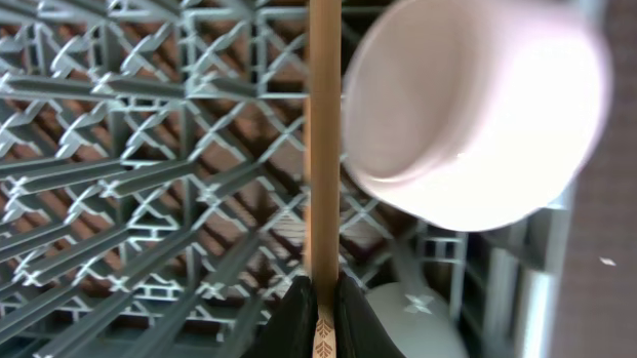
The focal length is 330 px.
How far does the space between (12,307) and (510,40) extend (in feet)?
1.333

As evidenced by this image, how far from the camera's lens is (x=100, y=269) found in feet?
0.863

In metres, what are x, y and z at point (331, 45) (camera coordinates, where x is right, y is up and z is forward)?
(0.003, 0.031, 0.076)

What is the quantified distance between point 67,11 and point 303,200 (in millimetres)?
213

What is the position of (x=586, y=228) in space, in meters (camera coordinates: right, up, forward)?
(0.194, -0.036, 0.238)

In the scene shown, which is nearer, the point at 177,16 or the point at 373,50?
the point at 373,50

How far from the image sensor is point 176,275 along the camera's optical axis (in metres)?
0.266

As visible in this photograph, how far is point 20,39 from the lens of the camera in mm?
239

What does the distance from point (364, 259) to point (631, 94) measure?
213 mm

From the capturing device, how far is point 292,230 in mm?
253

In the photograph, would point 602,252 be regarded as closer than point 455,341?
No

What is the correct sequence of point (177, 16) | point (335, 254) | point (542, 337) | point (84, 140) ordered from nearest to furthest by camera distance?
point (335, 254) < point (542, 337) < point (177, 16) < point (84, 140)

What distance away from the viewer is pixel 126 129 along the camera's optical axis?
250 millimetres

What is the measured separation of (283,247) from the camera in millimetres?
256

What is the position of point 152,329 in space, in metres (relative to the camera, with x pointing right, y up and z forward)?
(-0.111, -0.101, 0.222)

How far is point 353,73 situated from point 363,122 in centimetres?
3.2

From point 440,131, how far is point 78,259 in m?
0.230

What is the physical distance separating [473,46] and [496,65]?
0.010 meters

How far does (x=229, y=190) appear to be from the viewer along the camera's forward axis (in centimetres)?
17.7

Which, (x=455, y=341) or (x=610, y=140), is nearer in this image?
(x=455, y=341)

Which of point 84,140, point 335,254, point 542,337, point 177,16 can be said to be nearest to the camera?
point 335,254

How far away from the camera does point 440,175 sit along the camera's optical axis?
0.412 ft

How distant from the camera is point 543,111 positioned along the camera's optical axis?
11.3 cm
